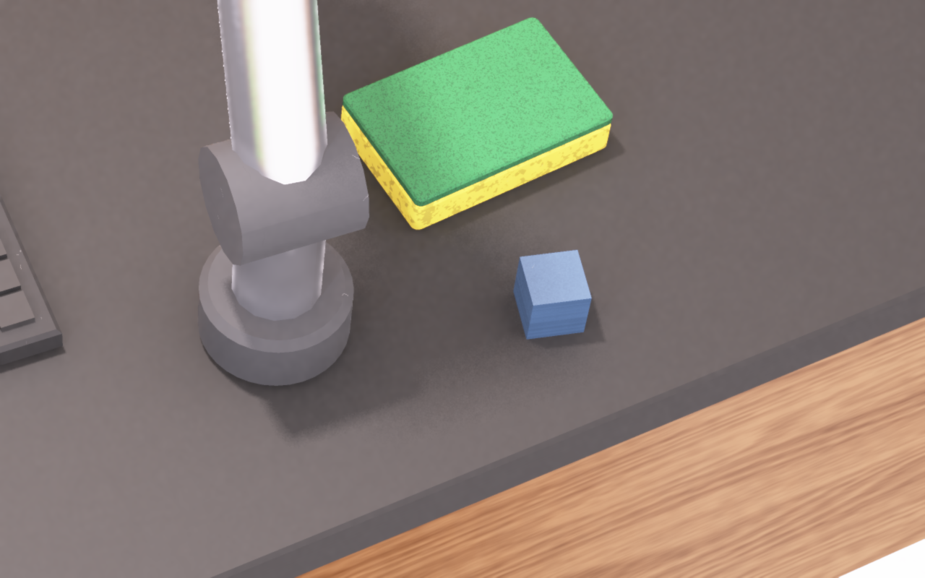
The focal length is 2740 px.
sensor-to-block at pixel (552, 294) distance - 4.1 ft
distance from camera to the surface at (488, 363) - 4.2 ft
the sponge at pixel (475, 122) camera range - 4.3 ft
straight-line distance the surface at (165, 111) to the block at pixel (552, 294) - 0.7 ft
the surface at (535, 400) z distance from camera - 4.1 ft
